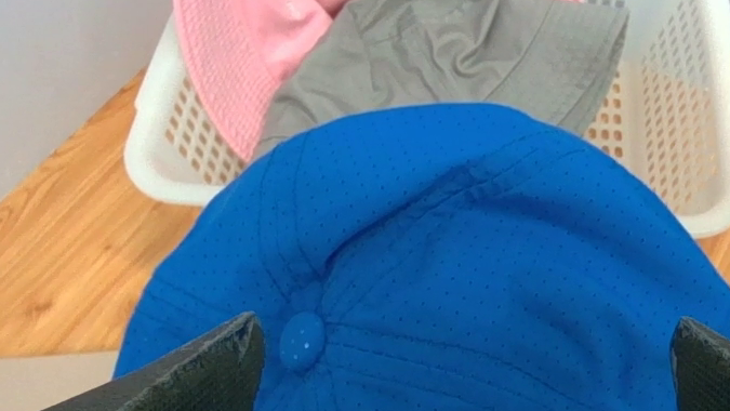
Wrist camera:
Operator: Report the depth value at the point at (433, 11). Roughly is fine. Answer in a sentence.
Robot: The distance from the camera to the point at (433, 11) comes out to 20 inches.
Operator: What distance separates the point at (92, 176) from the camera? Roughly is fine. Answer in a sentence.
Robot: Along the camera's viewing axis, the point at (92, 176) is 22 inches out.
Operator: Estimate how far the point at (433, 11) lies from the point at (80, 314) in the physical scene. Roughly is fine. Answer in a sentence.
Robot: The actual distance between the point at (80, 314) and the point at (433, 11) is close to 12 inches.
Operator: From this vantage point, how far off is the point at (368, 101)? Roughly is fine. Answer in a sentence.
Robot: The point at (368, 101) lies at roughly 20 inches from the camera.
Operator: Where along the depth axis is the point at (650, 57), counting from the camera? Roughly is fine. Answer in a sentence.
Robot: In camera coordinates, the point at (650, 57) has a depth of 20 inches.
